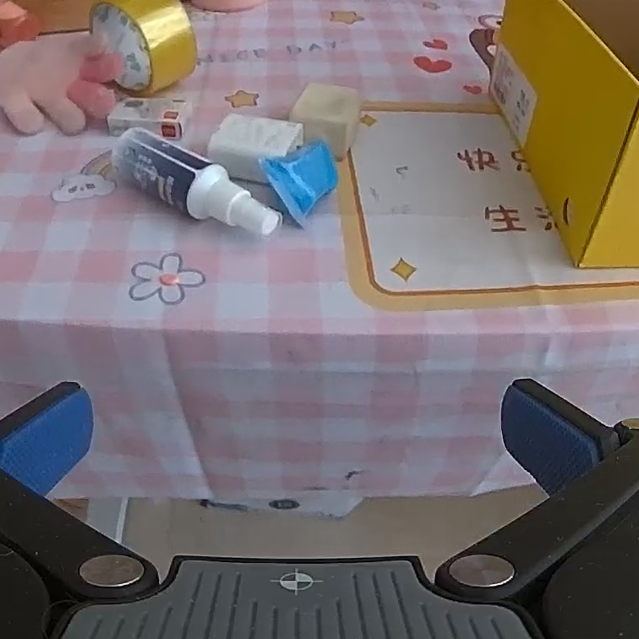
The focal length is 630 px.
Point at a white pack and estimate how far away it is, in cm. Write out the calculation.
Location: (254, 140)
Endpoints: (208, 140), (286, 154)
Size in the image = sqrt((286 - 208)**2 + (154 - 140)**2) = 79 px
Actual size ~ 5.0 cm
Distance from the camera = focal length * actual size / size in the image = 630 * 5.0 / 79 = 39.9 cm
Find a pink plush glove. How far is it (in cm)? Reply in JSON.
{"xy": [43, 82], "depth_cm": 45.2}
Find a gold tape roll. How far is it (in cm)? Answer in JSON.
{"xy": [149, 35], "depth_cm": 42.7}
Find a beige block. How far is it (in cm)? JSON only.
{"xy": [326, 115], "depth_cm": 40.7}
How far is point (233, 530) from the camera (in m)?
0.94
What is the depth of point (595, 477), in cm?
7.6
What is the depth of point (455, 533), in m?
0.94
